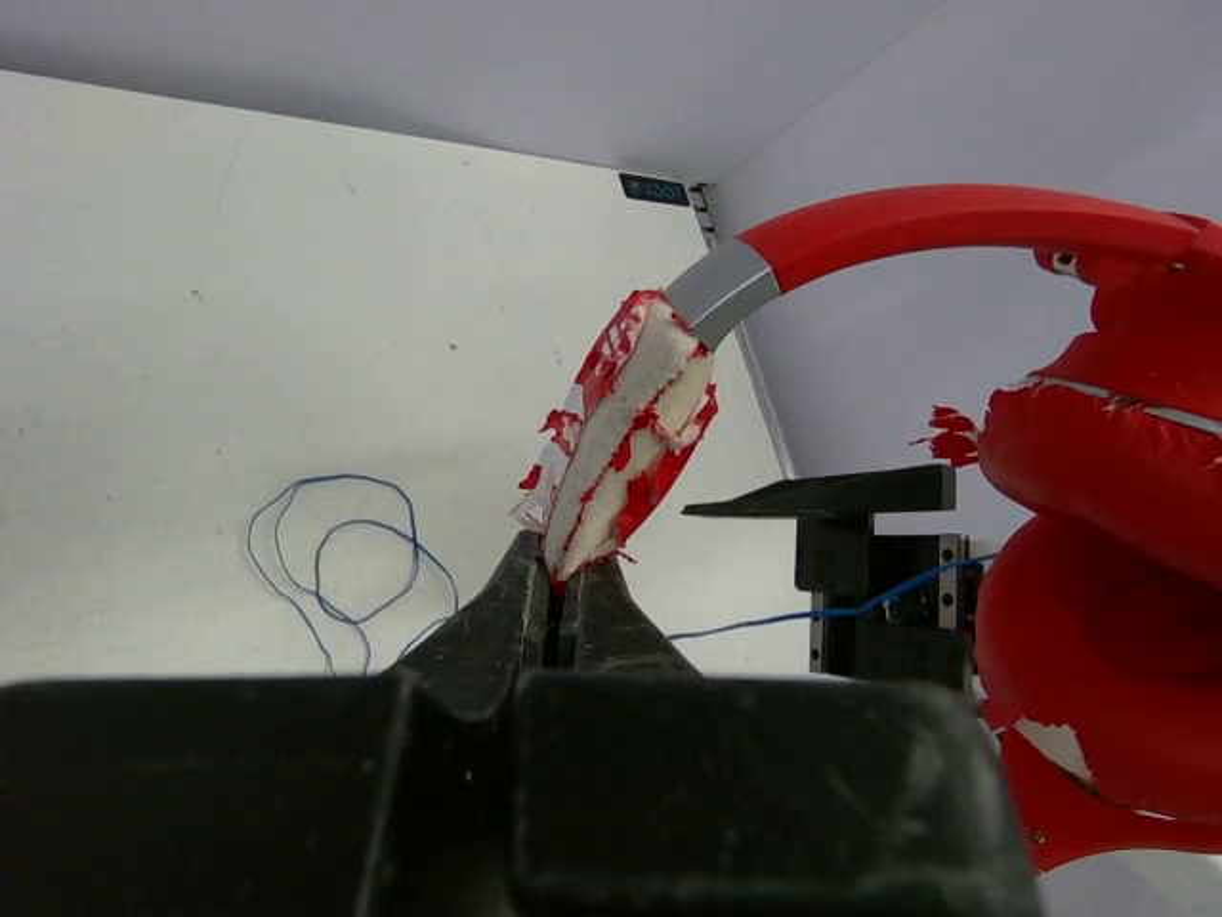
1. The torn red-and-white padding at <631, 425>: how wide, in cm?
2.1
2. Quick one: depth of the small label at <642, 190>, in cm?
89.0
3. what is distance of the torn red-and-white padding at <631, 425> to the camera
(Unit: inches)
4.4
